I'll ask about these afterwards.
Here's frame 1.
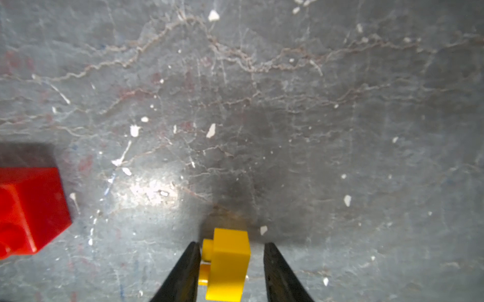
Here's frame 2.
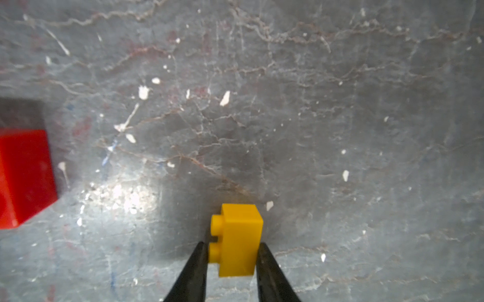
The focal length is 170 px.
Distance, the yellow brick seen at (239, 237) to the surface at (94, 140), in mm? Around 77 mm.
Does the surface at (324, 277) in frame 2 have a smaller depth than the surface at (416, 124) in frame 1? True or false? False.
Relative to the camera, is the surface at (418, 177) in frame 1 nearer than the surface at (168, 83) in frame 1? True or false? False.
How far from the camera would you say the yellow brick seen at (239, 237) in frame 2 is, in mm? Around 83 mm.
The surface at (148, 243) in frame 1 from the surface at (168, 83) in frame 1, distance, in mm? Around 81 mm.
